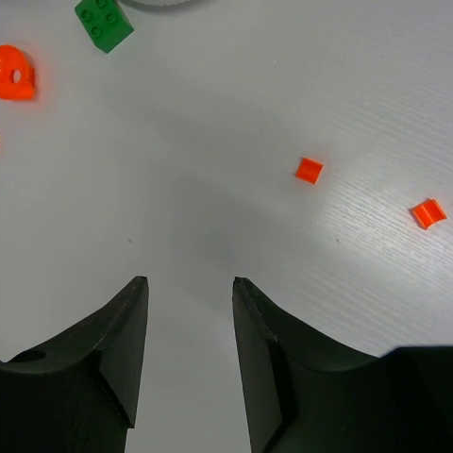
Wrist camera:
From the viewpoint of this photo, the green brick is 29.7 cm away.
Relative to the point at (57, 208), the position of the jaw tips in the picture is lower.
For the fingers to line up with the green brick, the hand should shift 6.7 cm left.
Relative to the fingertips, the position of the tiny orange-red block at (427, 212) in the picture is higher.
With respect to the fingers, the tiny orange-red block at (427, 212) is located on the right.
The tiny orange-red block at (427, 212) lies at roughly 26.0 cm from the camera.
